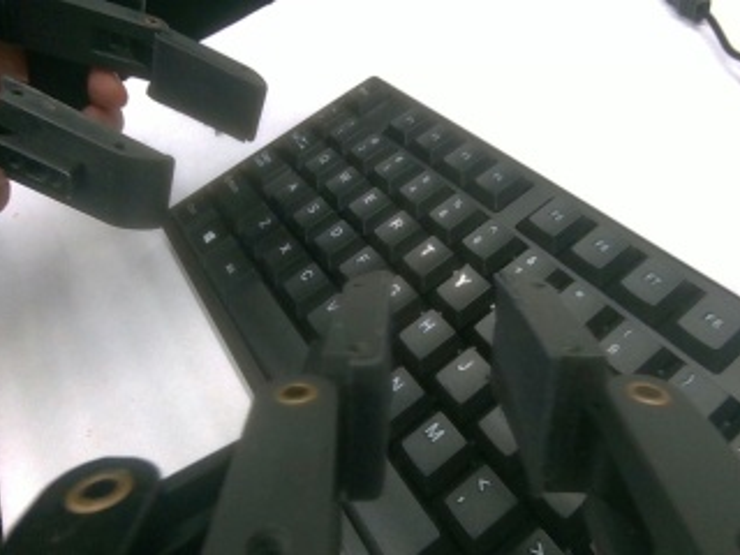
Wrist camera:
Input: Which one is more in the foreground, pixel 119,440 or pixel 424,410?
Output: pixel 424,410
Input: Which one is more in the foreground, pixel 156,348 or pixel 10,105?
Output: pixel 10,105
Input: Which one is more in the foreground, pixel 489,285 or pixel 193,415?
Output: pixel 489,285
